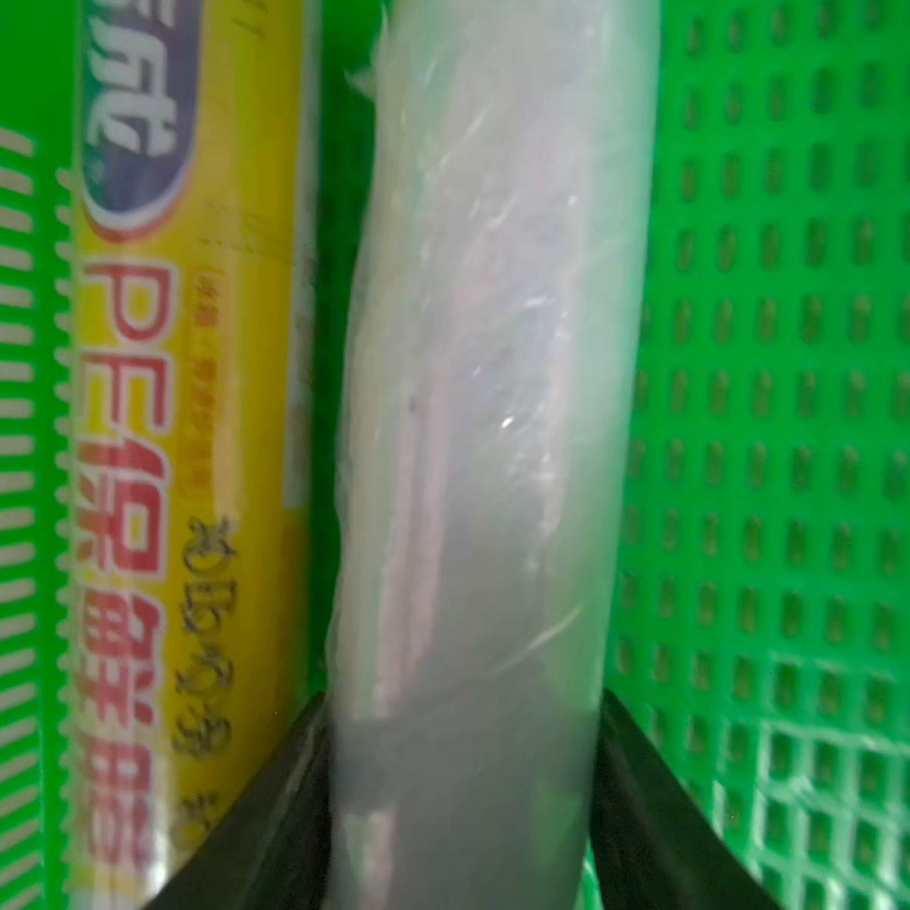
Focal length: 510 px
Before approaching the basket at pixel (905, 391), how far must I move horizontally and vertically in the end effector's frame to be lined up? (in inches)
It's 2.9 inches right and 2.2 inches up.

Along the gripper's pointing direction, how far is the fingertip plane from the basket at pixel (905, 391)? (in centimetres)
1.5 centimetres more.

